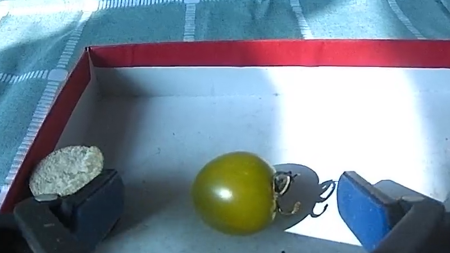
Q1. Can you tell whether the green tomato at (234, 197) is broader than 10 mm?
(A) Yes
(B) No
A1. A

